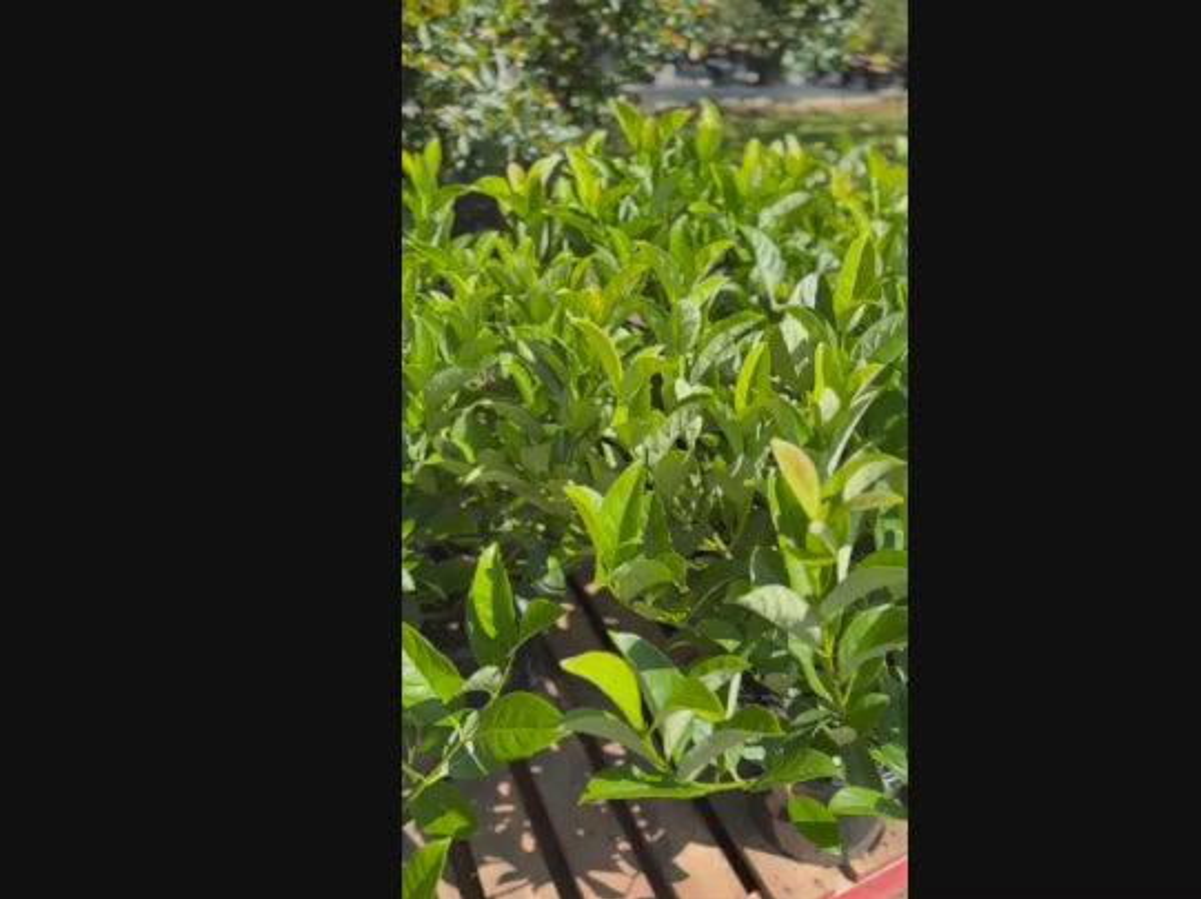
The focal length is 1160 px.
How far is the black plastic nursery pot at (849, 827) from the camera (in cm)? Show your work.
Edge pixels: (759, 821), (885, 821)
Physical size ~ 16.4 cm
Size in pixels = 885 - 759 = 126 px
Distance = focal length * physical size / size in pixels = 1160 * 16.4 / 126 = 151.0 cm
